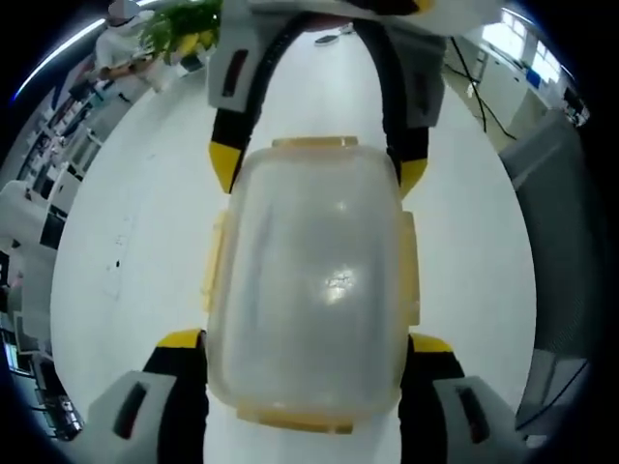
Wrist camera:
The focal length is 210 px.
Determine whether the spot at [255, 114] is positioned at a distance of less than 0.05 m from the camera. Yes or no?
no

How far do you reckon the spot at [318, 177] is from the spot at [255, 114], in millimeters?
~81 mm

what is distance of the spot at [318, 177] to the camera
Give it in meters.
~0.160 m

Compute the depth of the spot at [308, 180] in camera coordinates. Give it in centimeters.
~16.1 cm

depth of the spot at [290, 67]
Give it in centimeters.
~33.5 cm

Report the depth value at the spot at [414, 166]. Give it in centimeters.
~10.9 cm

